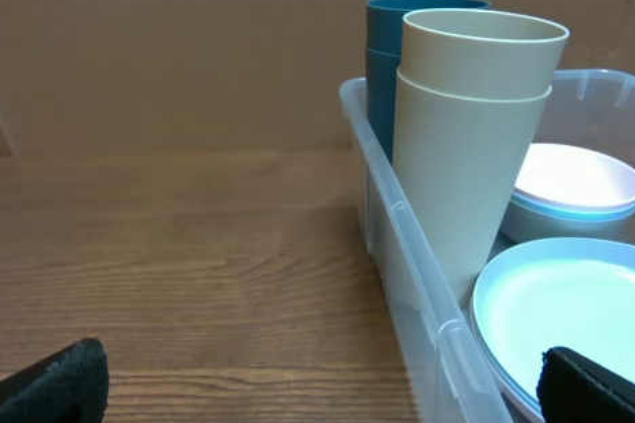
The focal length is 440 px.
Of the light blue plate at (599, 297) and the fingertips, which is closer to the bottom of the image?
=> The fingertips are closer to the bottom edge than the light blue plate at (599, 297).
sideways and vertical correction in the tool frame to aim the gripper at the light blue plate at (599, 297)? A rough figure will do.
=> Go 8 in right and 5 in down.
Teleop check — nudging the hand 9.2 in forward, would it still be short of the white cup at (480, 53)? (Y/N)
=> N
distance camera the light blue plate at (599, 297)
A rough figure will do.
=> It's about 13 in away.
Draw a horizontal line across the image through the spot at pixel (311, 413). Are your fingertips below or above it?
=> In the image, the fingertips are above the spot at pixel (311, 413).
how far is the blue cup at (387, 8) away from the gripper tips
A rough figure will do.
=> Distance is 11 in.
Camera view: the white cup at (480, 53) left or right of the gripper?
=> Right, as far as I can tell.
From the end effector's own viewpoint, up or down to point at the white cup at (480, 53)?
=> I'd say up.
